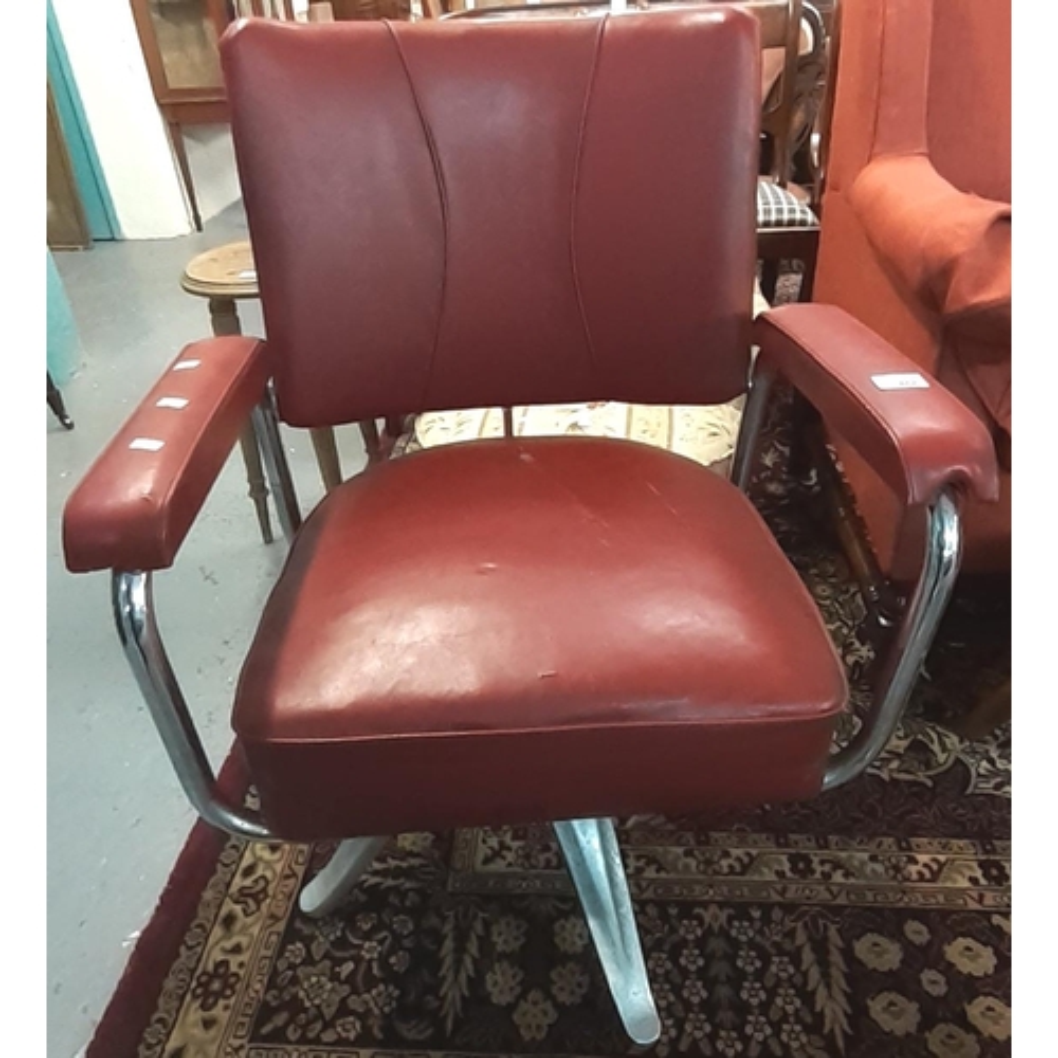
Question: Could a parallel gripper set to 0.6 meters close around the burgundy vinyl backrest at [498, 210]?
(A) Yes
(B) No
Answer: (A) Yes

Question: Could you tell me how long the burgundy seat cushion at [534, 646] is in the real world?
(A) 0.9 meters
(B) 0.4 meters
Answer: (B) 0.4 meters

Question: I need the actual distance from the burgundy seat cushion at [534, 646] to the chrome swivel base at [591, 891], not the on-screen one.
(A) 0.5 meters
(B) 0.3 meters
(C) 0.9 meters
Answer: (B) 0.3 meters

